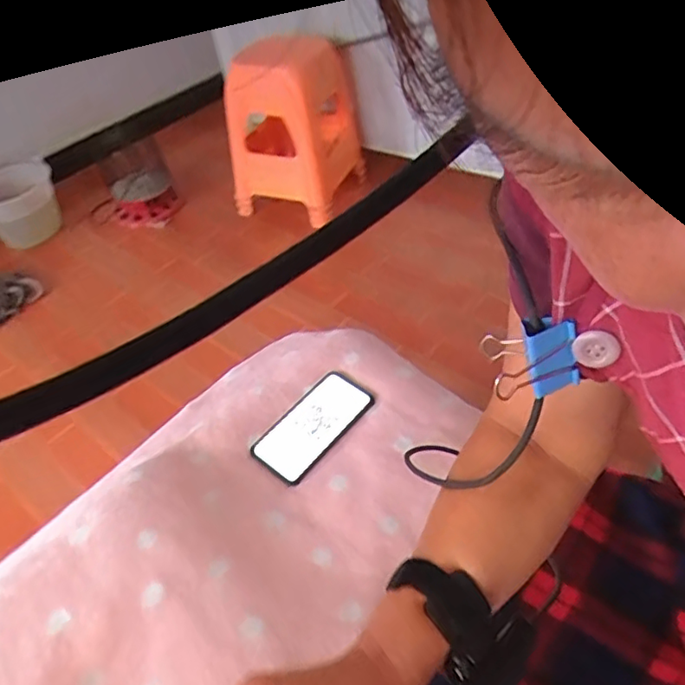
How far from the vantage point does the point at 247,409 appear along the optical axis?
2.463 ft

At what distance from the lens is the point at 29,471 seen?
54.20 inches

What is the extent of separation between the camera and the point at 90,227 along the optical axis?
1.814m

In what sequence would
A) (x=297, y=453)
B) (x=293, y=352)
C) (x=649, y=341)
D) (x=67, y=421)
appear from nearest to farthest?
(x=649, y=341), (x=297, y=453), (x=293, y=352), (x=67, y=421)

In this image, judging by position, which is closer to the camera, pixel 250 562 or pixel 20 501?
pixel 250 562

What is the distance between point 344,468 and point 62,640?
0.329m

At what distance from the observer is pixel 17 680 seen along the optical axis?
0.508 m

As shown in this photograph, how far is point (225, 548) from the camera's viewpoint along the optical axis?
1.946 feet

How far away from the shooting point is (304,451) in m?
0.696

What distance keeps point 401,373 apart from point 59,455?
1.052 metres

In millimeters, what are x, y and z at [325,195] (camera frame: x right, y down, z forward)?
(-55, -469, 1806)

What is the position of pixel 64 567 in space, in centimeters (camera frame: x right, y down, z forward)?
(-28.6, 23.2, 58.0)

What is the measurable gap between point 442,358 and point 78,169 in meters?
1.382

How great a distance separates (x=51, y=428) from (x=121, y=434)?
225 mm

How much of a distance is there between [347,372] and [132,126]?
5.414ft

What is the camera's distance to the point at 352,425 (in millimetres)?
722

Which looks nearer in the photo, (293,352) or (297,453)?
(297,453)

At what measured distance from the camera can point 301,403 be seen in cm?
74.4

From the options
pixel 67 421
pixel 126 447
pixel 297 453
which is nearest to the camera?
pixel 297 453

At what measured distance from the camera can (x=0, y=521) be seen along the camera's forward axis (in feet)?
4.559

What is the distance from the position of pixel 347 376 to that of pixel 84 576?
38.9 cm

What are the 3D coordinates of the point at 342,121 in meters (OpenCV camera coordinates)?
(0.000, -0.700, 1.799)
